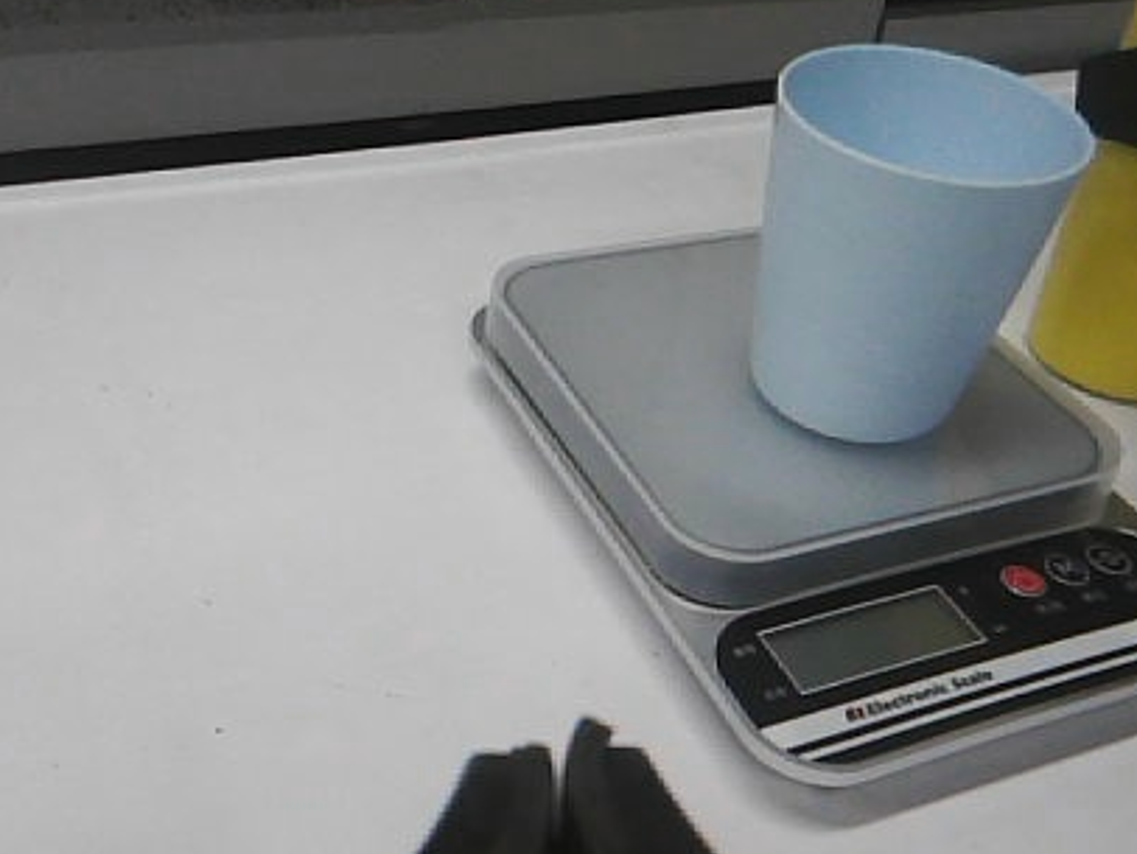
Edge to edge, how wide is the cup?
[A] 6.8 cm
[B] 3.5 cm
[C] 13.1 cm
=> [A] 6.8 cm
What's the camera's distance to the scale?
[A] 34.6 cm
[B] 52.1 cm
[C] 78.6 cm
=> [A] 34.6 cm
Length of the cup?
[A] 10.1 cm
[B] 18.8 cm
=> [A] 10.1 cm
